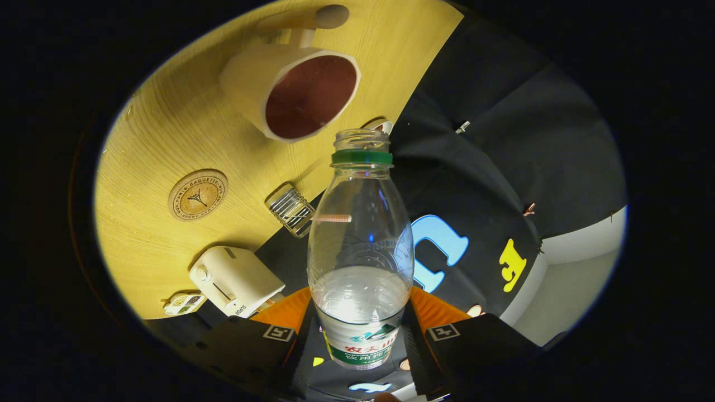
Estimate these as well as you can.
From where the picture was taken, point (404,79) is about 35 cm away.
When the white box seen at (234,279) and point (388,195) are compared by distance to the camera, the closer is point (388,195).
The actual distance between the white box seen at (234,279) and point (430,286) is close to 70 cm.
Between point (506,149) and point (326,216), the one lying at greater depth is point (506,149).
